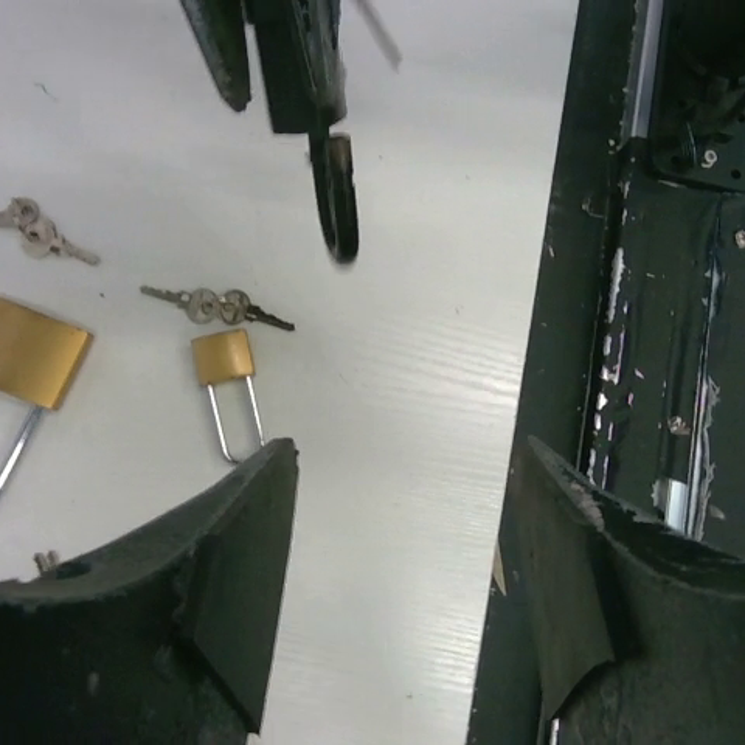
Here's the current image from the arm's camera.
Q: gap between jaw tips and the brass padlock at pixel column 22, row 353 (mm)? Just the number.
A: 259
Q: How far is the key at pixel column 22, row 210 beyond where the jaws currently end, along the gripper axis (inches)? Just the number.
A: 8.1
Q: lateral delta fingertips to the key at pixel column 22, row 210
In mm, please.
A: left 215
